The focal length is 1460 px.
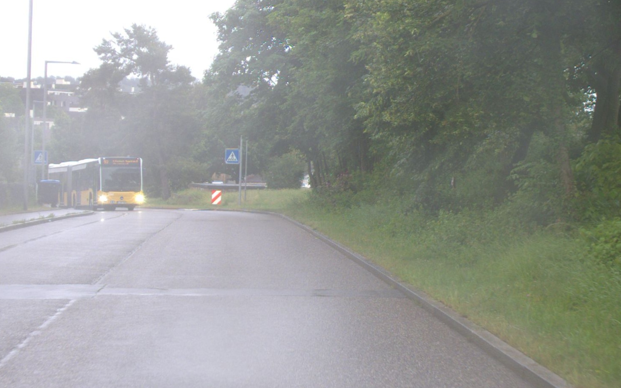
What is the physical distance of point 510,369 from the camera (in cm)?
1037

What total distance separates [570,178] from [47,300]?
8476 mm

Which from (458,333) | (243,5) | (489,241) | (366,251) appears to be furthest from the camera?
(243,5)

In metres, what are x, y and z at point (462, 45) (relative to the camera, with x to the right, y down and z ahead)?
(2.14, -2.09, 20.67)

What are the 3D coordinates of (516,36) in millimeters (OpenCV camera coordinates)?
(3015, -2303, 21514)

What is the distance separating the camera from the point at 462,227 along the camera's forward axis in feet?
80.7

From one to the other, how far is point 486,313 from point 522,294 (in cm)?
123

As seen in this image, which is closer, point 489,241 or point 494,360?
point 494,360

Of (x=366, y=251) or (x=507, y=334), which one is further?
(x=366, y=251)

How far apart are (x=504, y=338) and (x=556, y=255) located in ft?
17.0

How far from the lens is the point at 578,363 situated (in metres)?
9.83

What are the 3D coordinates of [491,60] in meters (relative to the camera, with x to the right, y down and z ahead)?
(2.60, -1.91, 21.06)

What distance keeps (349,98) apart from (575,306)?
1083 inches

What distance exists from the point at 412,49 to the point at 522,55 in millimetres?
1552

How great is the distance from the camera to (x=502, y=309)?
13.3 m

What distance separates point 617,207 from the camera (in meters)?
20.3

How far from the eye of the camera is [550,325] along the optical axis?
11.7 meters

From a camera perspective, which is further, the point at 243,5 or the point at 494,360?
the point at 243,5

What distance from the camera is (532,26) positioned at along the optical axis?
21.7 meters

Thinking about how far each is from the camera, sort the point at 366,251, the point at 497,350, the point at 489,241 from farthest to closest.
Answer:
the point at 366,251, the point at 489,241, the point at 497,350

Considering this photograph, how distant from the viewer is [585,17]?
22966mm

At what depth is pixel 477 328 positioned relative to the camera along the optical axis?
42.2ft

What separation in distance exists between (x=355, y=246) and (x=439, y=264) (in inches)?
276
